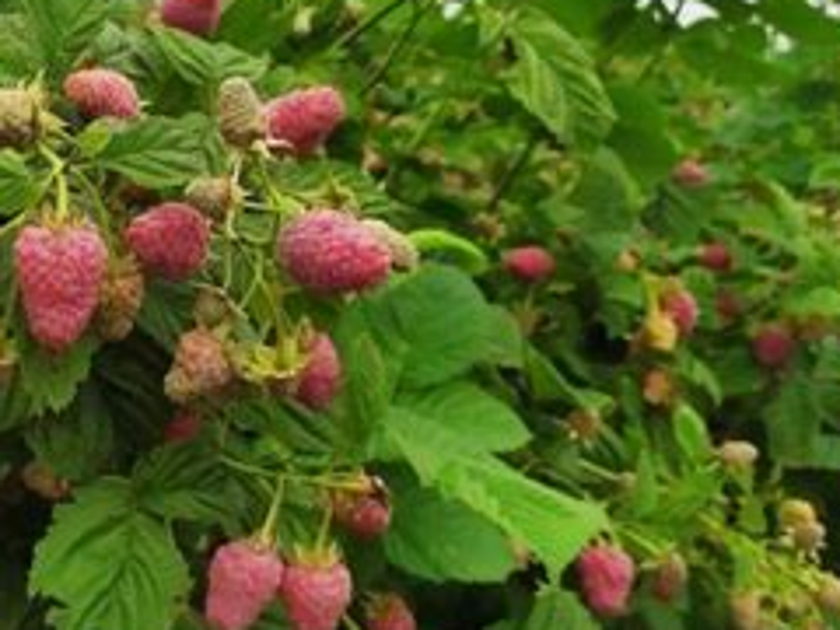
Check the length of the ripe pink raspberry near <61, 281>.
It's 28 millimeters long.
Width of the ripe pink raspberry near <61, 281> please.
I'd estimate 18 millimeters.
